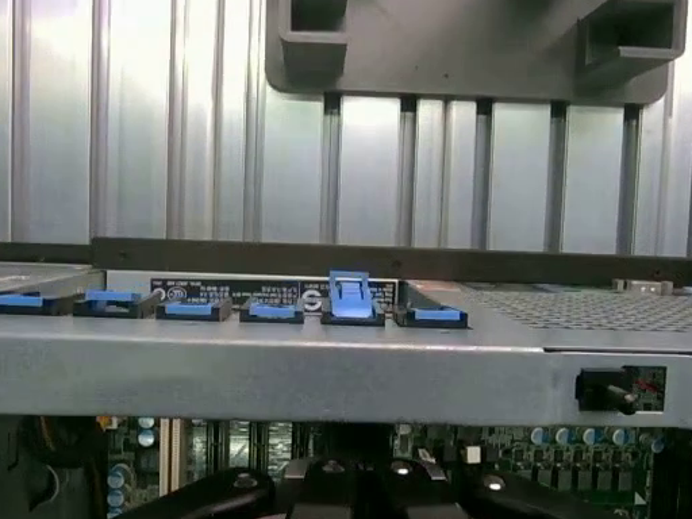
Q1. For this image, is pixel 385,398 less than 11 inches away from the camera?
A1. yes

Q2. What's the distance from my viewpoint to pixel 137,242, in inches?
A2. 10 inches

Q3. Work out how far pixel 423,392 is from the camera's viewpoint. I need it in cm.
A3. 11 centimetres

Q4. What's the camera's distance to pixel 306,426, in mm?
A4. 258 millimetres

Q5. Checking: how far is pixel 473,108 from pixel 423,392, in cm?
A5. 20 centimetres

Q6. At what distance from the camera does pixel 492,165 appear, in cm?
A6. 28 centimetres

